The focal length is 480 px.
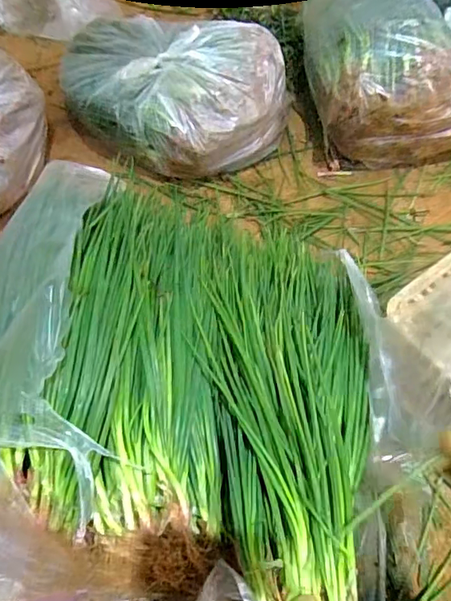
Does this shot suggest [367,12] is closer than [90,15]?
Yes

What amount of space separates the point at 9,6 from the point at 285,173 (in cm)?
91.1

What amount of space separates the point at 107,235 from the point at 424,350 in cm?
43.2

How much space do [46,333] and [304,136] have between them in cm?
80.8

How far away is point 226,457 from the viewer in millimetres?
528

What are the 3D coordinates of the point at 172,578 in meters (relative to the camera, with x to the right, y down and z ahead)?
(-0.051, 0.269, 0.464)

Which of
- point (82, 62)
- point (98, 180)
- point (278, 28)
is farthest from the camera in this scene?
point (278, 28)

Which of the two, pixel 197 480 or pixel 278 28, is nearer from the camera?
pixel 197 480

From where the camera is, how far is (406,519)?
27.32 inches

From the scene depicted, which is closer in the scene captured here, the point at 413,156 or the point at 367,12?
the point at 367,12

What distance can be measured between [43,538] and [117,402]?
150 millimetres

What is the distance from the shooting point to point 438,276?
0.683 metres

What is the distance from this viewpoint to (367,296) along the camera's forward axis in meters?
0.750

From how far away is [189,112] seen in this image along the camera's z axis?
881 mm

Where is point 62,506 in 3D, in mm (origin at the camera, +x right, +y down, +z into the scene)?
(-160, 202, 471)

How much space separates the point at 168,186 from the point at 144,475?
0.657m

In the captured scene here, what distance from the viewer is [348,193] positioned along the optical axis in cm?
100.6

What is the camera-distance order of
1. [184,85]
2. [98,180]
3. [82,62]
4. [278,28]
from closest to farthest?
[98,180], [184,85], [82,62], [278,28]

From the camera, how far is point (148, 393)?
50.3 centimetres

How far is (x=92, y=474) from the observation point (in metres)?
0.465

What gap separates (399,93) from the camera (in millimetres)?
886

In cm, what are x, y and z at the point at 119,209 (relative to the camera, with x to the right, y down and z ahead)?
(-12.9, -11.0, 58.3)

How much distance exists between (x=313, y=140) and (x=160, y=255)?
62.6cm
